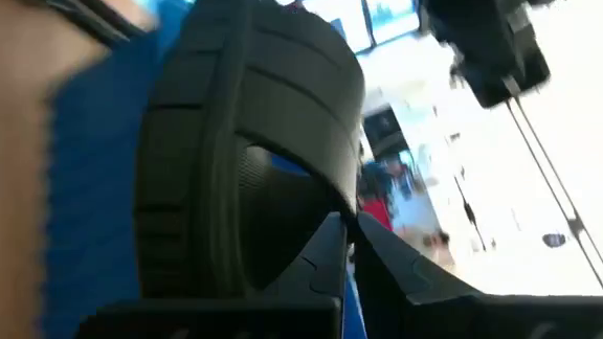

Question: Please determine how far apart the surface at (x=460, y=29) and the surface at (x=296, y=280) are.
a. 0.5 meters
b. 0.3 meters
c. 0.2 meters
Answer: b

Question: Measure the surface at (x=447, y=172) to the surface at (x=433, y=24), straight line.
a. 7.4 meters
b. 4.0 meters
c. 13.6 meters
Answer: b

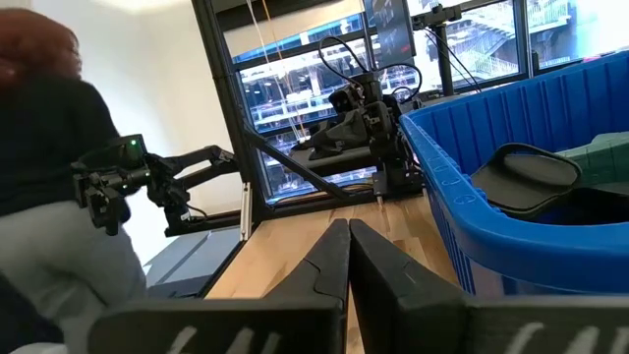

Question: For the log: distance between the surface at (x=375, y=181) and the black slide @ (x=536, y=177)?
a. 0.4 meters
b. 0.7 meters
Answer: a

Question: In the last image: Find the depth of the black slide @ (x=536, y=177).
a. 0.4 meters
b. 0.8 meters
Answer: a

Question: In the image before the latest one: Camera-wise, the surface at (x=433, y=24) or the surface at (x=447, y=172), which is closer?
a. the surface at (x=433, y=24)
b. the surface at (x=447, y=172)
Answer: a

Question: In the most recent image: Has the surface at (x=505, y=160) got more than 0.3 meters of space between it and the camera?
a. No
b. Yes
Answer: b

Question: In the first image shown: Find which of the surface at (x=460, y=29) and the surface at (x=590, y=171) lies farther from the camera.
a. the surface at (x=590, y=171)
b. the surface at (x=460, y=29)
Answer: a

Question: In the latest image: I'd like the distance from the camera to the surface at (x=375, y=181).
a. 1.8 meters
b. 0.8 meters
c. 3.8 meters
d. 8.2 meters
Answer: b

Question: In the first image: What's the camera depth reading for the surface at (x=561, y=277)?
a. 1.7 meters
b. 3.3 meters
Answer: b

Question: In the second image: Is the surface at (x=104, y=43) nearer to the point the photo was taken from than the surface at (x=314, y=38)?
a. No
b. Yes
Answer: b

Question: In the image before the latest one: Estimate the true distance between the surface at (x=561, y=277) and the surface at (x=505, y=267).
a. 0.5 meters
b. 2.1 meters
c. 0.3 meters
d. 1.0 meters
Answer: a

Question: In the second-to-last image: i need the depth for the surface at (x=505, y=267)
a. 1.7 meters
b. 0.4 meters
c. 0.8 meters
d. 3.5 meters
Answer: d

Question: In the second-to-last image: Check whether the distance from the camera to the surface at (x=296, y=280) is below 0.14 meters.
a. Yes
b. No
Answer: a

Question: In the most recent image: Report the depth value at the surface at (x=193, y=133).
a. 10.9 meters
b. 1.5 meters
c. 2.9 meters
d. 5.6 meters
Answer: c

